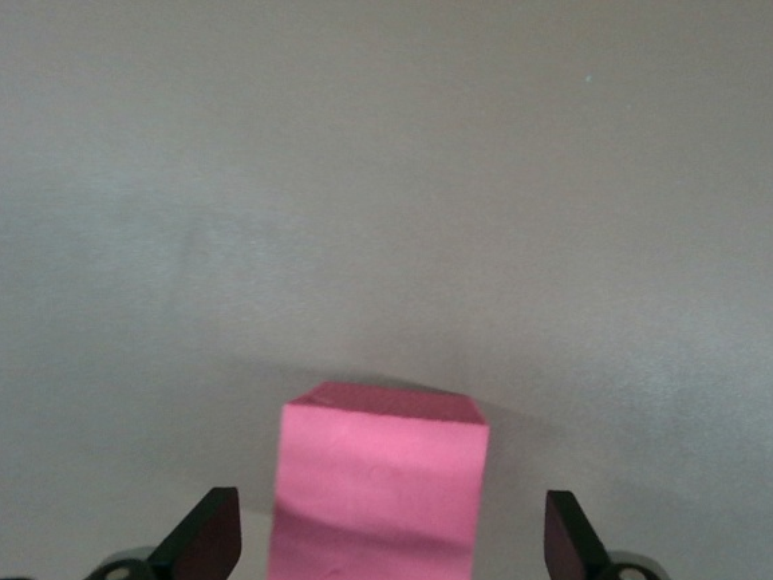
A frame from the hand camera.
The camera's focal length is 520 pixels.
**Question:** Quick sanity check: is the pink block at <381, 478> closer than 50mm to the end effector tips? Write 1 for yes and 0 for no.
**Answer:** 1

